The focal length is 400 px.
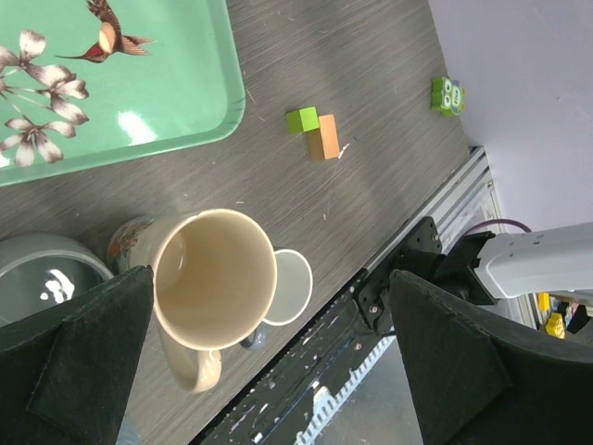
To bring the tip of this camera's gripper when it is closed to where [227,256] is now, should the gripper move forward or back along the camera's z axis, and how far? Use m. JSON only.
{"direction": "forward", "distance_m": 0.159}

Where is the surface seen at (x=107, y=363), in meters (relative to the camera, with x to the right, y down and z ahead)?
(-0.051, 0.038, 0.106)

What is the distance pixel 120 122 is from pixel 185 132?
0.060 metres

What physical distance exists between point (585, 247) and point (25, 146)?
1.594 feet

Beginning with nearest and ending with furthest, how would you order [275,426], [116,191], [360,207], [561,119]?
[116,191], [275,426], [360,207], [561,119]

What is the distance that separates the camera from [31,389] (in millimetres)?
72

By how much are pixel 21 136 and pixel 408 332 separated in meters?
0.312

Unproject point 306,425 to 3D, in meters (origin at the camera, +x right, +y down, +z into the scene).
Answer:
(0.012, 0.253, 0.497)

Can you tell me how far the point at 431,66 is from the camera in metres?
0.635

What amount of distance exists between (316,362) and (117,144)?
347mm

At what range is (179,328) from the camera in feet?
0.849

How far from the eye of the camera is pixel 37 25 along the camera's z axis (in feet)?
0.971

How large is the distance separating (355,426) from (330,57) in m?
0.494

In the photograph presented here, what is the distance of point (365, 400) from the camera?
22.36 inches

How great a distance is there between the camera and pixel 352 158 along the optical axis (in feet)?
1.749

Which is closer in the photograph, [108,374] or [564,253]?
[108,374]

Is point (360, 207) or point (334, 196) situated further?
point (360, 207)

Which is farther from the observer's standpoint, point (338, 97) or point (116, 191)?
point (338, 97)

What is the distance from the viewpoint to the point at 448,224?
2.249 ft

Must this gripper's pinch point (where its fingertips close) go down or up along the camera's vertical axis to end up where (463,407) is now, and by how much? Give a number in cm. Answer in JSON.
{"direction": "down", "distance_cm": 2.3}

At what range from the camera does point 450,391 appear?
98mm

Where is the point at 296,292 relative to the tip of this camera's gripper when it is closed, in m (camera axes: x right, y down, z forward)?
(0.010, 0.047, 0.226)

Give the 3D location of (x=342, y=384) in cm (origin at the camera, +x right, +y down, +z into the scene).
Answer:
(6.1, 21.6, 53.6)

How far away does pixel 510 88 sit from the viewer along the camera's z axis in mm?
655

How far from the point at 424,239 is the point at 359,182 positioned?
0.524 ft

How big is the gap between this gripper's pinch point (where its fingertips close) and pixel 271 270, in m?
0.138

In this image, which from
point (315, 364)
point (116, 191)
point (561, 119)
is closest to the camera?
point (116, 191)
